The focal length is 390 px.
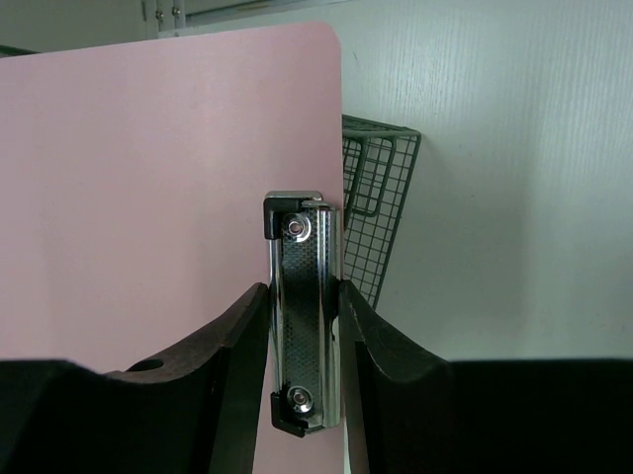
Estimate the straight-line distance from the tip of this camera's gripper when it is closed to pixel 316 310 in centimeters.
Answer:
1.4

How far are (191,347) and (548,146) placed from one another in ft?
1.08

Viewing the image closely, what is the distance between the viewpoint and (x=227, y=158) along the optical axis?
0.518ft

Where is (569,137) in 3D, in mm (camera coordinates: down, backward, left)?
(-81, -306, -198)

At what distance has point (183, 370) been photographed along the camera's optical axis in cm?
6.9

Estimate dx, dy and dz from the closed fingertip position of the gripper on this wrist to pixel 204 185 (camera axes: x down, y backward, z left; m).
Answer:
(-0.042, -0.013, 0.042)

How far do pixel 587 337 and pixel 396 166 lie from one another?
22.2cm

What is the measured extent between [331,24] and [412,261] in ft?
0.80

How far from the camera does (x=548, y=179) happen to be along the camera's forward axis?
319mm

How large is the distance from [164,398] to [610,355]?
1.278 ft

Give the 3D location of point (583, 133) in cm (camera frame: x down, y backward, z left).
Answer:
(-8.3, -30.2, -20.6)

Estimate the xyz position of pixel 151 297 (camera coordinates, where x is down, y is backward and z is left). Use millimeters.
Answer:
(26, -172, 73)

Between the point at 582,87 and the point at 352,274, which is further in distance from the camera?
the point at 352,274

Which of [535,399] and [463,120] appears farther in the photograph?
[463,120]

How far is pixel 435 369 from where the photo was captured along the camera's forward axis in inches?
1.36

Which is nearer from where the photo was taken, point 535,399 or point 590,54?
point 535,399

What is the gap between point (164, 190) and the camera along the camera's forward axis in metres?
0.17

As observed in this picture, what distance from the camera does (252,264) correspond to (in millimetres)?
161

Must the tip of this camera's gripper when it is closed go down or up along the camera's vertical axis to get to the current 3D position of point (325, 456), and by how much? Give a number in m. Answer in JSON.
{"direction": "down", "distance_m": 0.068}

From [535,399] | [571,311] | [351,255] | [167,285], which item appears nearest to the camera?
[535,399]

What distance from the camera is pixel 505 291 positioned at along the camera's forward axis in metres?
0.35

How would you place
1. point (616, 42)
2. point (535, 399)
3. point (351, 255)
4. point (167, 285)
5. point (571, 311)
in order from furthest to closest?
1. point (351, 255)
2. point (571, 311)
3. point (616, 42)
4. point (167, 285)
5. point (535, 399)

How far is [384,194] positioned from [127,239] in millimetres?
265

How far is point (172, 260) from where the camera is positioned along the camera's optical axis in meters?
0.17

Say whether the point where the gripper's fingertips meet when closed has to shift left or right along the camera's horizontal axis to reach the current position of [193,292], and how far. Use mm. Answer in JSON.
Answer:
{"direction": "left", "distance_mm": 48}

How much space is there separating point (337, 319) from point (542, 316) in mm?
280

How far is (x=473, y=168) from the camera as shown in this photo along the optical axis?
34.4cm
